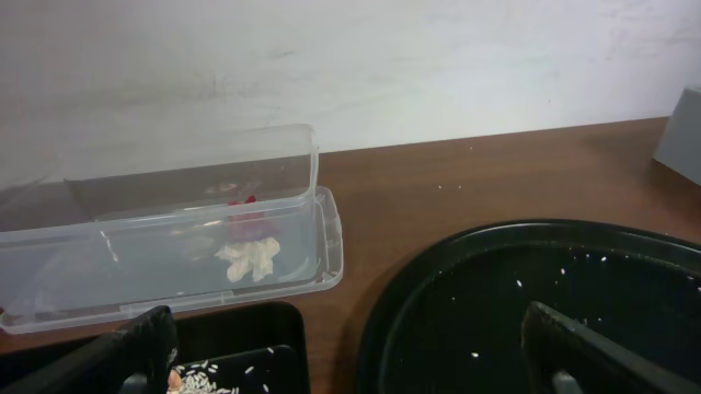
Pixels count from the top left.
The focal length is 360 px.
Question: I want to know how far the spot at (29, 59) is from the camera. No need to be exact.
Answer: 494 millimetres.

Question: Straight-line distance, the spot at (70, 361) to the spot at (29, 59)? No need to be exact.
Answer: 629 millimetres.

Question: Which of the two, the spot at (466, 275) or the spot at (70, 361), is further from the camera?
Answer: The spot at (466, 275).

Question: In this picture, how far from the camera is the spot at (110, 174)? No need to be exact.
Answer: 595 millimetres.

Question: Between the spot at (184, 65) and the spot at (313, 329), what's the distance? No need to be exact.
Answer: 439 millimetres.

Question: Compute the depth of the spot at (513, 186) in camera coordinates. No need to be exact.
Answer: 481 millimetres.

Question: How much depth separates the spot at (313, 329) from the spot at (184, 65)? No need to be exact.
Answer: 225 millimetres.

